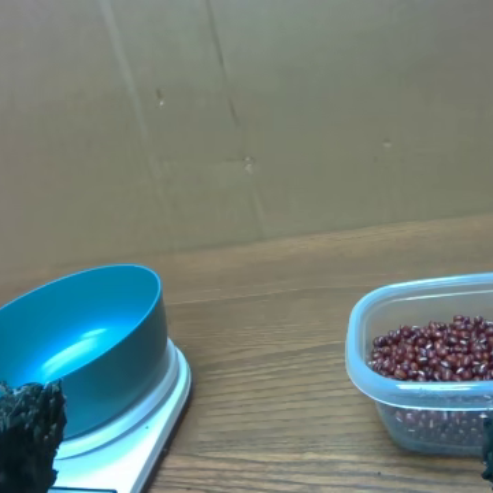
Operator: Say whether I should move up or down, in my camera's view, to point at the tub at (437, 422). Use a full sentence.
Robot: Judging by the wrist camera, the tool tip reaches alignment with the tub at (437, 422) by moving down.
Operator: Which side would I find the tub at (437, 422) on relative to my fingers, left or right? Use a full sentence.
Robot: From the hand's current position, the tub at (437, 422) is to the right.
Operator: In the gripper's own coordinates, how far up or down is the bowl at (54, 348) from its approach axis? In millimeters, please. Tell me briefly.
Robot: It's 184 millimeters down.
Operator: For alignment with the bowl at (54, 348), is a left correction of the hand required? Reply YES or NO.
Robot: YES.
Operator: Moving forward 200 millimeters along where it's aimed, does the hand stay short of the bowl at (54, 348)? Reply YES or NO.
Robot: YES.
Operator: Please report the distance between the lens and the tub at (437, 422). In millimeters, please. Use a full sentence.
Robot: The camera is separated from the tub at (437, 422) by 260 millimeters.
